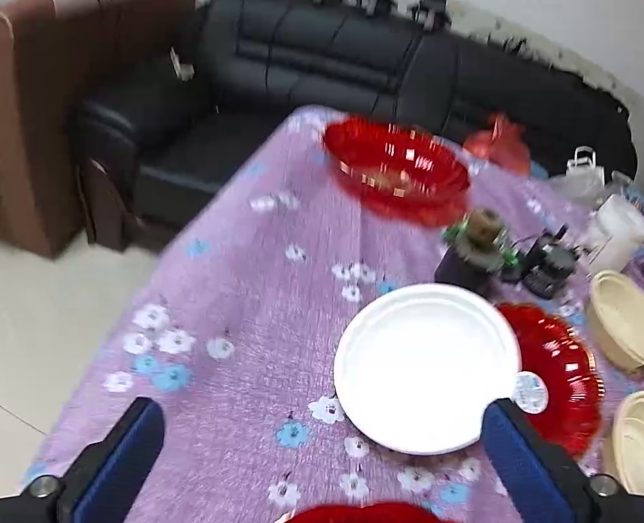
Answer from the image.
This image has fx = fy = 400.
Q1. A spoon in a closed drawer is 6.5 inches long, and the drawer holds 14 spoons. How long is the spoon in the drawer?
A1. 6.5 inches

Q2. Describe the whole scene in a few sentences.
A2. A table covered with a purple flowered cloth holds a white plate, shiny red dishes, cream-colored bowls and some small items along the right side. Behind it is a black sofa on a pale floor, with something brown at the left. Two gripper fingers with blue pads reach in from the bottom of the view.

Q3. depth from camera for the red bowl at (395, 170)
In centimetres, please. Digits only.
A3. 55.8

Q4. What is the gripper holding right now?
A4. Nothing, it looks empty

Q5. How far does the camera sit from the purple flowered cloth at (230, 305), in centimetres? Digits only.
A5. 31.9

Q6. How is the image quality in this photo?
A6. The scene is evenly lit, but the picture is somewhat soft and lacks fine detail.

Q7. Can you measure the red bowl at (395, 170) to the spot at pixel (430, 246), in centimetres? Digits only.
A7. 16.1

